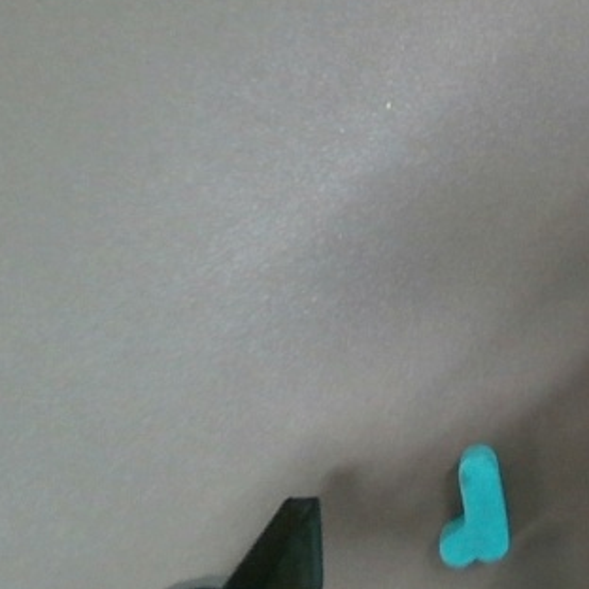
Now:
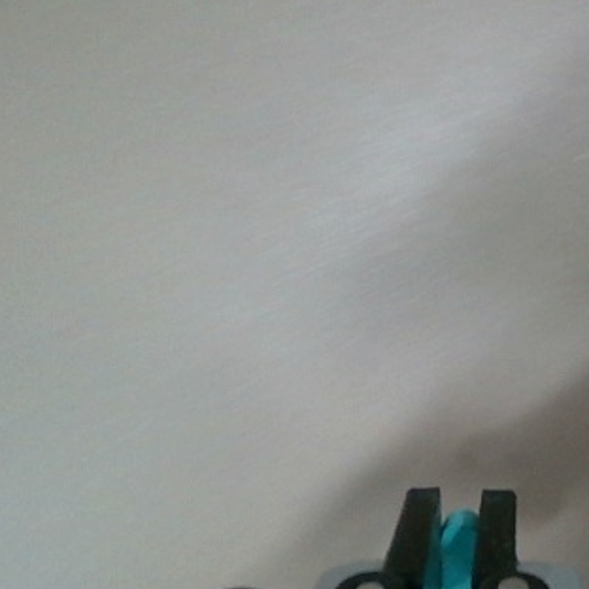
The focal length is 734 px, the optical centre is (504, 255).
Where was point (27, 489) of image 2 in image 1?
out of view
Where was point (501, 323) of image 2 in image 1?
[308, 304]
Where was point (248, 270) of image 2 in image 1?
[14, 249]
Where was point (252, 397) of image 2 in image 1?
[21, 396]
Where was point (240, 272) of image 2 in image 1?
[5, 251]
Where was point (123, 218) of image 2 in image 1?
out of view
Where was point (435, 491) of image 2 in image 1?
on the gripper
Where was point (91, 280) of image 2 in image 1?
out of view
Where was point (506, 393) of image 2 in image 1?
[317, 384]
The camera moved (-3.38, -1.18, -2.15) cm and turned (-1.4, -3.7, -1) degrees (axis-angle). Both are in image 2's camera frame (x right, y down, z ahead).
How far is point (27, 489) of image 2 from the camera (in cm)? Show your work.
Same point in image 1: out of view, so can't triangulate
Depth ~ 20.7 cm
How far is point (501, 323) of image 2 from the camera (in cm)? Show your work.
Same point in image 1: (308, 304)
Lens distortion: small
Corrected for the turn = (308, 304) rotated by (1.4, 3.7, 1) degrees = (358, 282)
Disparity in x = 358 - 501 = -143 px
Pixels from centre = 358 - 504 = -146 px
Depth = (focal length * move right - pixels from centre * move ahead) / disparity = (734 * (-3.38) - (-146) * (-2.15)) / (-143) = (-2480.92 - 313.9) / (-143) = -2794.82 / (-143) = 19.5 cm
